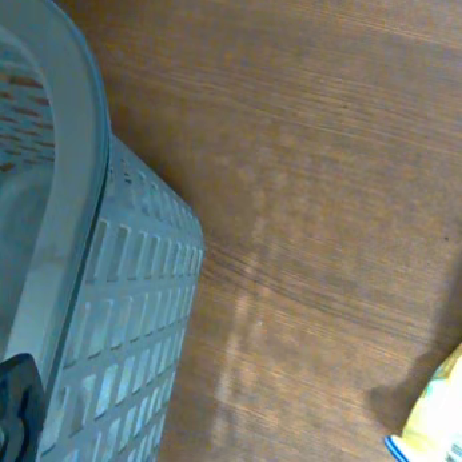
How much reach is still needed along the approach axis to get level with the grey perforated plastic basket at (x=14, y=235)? 31.5 centimeters.
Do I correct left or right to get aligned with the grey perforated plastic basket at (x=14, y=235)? Confirmed: left.
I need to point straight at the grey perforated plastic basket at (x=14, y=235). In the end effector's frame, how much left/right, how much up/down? Move the gripper 24.8 centimeters left and 13.2 centimeters down.
